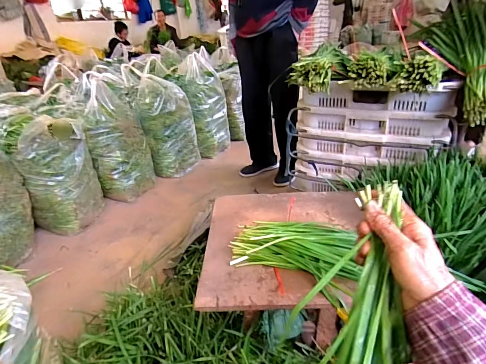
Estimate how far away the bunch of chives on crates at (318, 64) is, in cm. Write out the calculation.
Endpoints: (288, 84), (342, 50)
Actual size: about 19.3 cm
Apparent size = sqrt((342 - 288)^2 + (84 - 50)^2) = 64 px
Focal length: about 310 px
Distance = focal length * actual size / apparent size = 310 * 19.3 / 64 = 93.5 cm
